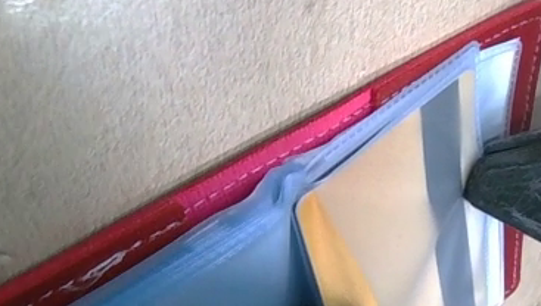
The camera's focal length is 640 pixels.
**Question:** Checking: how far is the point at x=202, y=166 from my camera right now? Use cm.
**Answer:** 11.1 cm

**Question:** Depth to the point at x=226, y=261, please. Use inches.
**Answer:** 4.6 in

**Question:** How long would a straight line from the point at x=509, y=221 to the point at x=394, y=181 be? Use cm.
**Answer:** 3.9 cm

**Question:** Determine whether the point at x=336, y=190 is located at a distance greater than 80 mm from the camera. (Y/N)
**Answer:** Y

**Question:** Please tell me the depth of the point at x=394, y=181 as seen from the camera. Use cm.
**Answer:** 13.9 cm

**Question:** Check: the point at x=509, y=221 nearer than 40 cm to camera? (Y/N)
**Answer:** Y

